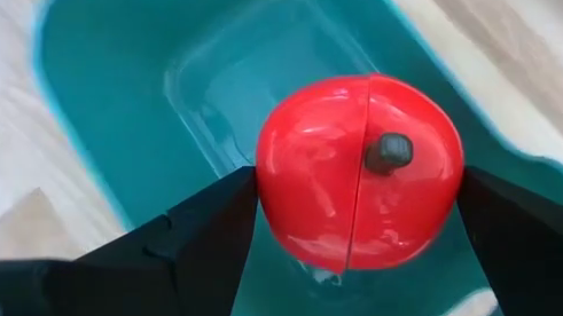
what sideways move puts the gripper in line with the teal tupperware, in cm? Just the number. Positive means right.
-7.9

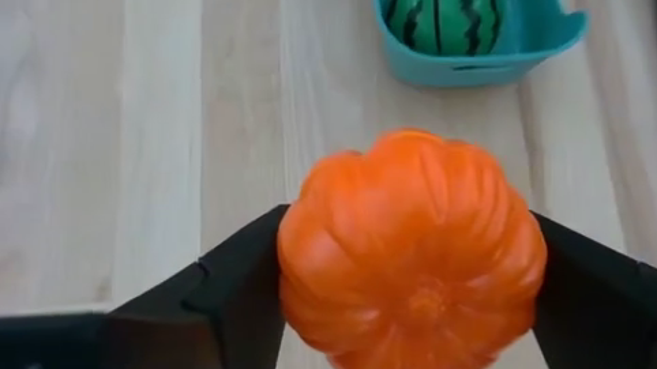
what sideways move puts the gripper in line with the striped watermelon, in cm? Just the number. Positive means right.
+2.5

